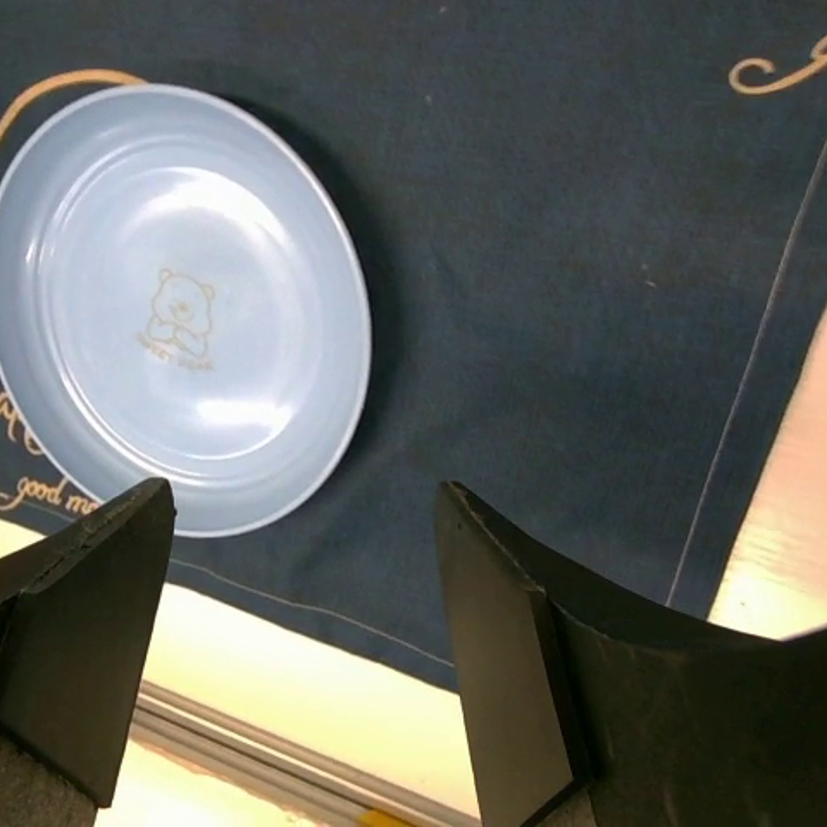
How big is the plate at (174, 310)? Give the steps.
Actual size: about 19.8 cm
Edges: (74, 103), (280, 516)
Size in pixels = sqrt((280 - 74)^2 + (516 - 103)^2) = 462 px
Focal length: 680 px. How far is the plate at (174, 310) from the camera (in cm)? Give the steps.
Distance from the camera = focal length * actual size / size in pixels = 680 * 19.8 / 462 = 29.1 cm
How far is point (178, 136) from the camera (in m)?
0.285
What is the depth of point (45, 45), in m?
0.305
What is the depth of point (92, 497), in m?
0.340
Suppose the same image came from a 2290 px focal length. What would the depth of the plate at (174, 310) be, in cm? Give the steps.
Distance from the camera = focal length * actual size / size in pixels = 2290 * 19.8 / 462 = 98.1 cm
